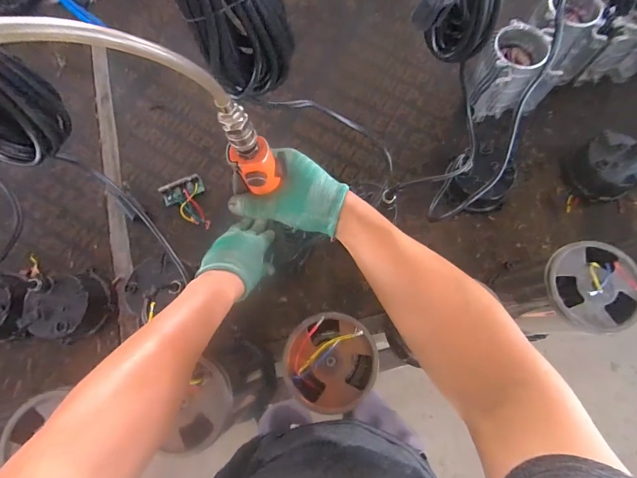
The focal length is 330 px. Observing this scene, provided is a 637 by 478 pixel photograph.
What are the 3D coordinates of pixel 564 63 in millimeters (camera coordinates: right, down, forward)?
(497, -353, 645)

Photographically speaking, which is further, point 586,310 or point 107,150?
point 107,150

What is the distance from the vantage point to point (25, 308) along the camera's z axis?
576 mm

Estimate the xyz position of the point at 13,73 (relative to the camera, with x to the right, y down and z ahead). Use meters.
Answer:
(-0.270, -0.146, 0.309)

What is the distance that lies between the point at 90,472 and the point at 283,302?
0.400 meters

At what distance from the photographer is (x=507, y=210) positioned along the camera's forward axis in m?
0.667

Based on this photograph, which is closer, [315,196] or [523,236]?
[315,196]

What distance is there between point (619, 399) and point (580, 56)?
1.312 meters

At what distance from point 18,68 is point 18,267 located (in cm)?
51.8

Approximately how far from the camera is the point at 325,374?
407mm

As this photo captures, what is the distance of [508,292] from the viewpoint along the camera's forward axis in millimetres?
578

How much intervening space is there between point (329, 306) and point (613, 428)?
1.383 meters

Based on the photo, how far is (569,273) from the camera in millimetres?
418

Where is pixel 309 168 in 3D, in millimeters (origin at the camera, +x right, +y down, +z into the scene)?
(-9, -75, 358)

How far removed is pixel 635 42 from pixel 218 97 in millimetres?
820

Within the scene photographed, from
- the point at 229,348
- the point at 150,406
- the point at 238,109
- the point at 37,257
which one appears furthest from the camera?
the point at 37,257

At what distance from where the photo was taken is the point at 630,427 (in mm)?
1167

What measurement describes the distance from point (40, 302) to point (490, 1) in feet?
2.485

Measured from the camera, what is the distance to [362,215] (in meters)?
0.341

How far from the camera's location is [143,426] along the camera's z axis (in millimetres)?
288

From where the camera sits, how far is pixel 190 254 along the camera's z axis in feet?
2.128

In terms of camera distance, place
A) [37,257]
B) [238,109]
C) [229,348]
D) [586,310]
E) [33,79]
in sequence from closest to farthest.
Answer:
[238,109], [33,79], [586,310], [229,348], [37,257]

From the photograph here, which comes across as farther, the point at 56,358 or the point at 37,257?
the point at 37,257
